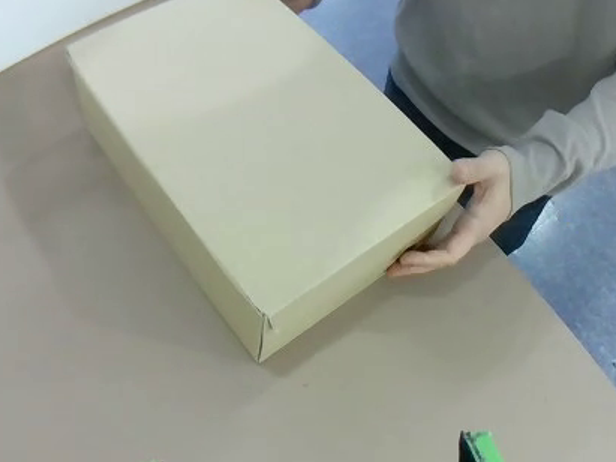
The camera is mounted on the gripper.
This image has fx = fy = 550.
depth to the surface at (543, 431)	41.9 centimeters
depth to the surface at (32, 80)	59.4 centimeters
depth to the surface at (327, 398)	43.5 centimeters
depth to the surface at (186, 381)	44.1 centimeters
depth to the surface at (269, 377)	44.3 centimeters
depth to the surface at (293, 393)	43.7 centimeters
